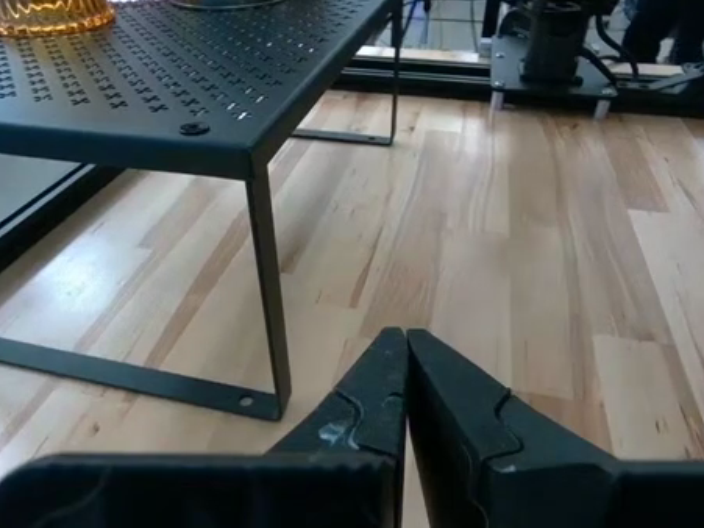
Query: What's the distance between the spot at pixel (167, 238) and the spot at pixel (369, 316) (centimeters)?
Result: ~16.3 centimeters
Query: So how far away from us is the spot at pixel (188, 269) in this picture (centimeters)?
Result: ~33.5 centimeters
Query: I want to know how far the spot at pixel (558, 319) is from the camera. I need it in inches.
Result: ~11.7 inches
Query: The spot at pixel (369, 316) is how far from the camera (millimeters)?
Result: ~299 millimeters
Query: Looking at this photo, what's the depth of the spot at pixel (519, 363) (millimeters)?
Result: ~269 millimeters
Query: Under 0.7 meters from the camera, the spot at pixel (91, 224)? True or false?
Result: true
